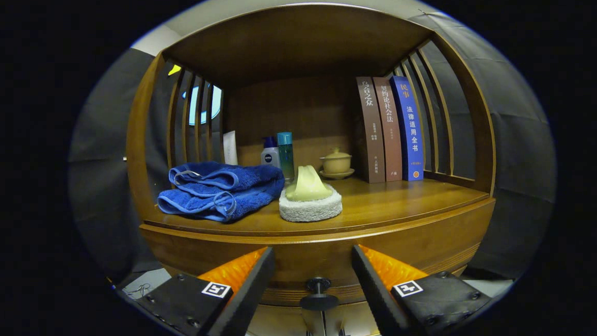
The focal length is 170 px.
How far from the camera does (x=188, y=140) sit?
0.321 meters

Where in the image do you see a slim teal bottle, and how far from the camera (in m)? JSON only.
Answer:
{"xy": [286, 155], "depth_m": 0.424}

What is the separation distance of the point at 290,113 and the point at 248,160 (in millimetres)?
210

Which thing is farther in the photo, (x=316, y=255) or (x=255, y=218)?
(x=255, y=218)

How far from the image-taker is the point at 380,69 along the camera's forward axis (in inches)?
15.44

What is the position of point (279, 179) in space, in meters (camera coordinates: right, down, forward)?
(-0.037, 0.026, 0.329)

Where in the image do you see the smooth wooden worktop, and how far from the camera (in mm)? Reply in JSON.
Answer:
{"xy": [403, 203], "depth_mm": 179}

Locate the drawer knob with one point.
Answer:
(318, 294)

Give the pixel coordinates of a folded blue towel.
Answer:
[221, 190]

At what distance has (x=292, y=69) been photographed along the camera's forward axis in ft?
1.380

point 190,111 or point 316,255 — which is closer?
point 316,255

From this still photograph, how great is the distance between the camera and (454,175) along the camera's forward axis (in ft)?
0.708

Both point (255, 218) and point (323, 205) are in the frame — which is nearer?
point (323, 205)

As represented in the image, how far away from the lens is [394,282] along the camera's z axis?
6.3 cm

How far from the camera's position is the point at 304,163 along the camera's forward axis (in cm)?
49.9

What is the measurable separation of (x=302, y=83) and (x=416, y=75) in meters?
0.341

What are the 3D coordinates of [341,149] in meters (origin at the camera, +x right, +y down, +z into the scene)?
(0.125, -0.064, 0.481)

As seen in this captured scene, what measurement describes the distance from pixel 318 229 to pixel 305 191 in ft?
0.166

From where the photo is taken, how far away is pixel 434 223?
0.119m

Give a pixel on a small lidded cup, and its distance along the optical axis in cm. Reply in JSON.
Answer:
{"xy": [335, 163], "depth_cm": 38.7}

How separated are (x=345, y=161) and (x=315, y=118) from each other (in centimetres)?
19.2

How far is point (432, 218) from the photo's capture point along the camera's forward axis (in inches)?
5.01
